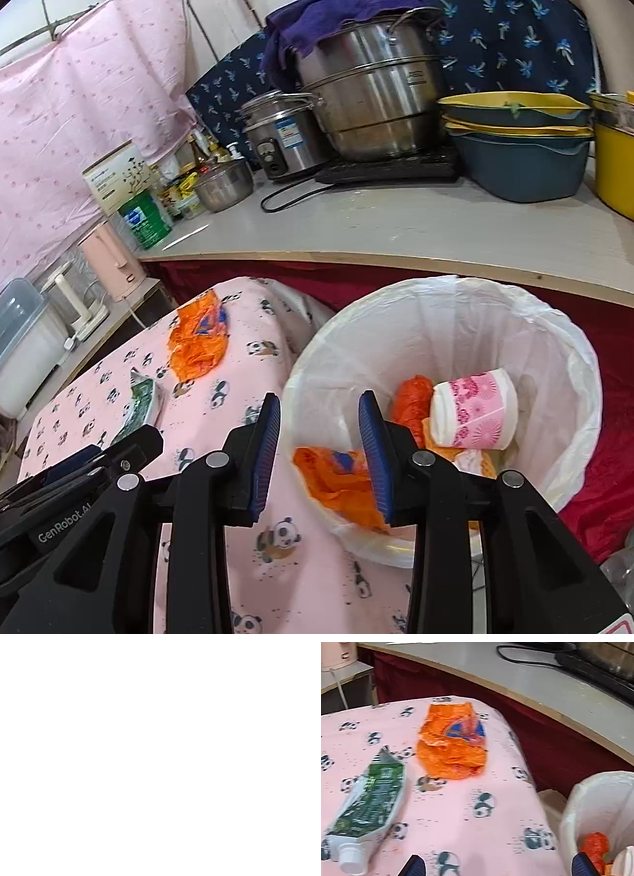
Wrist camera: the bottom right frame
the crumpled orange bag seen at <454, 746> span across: 9.2 centimeters.
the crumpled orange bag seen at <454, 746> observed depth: 28.6 centimeters.
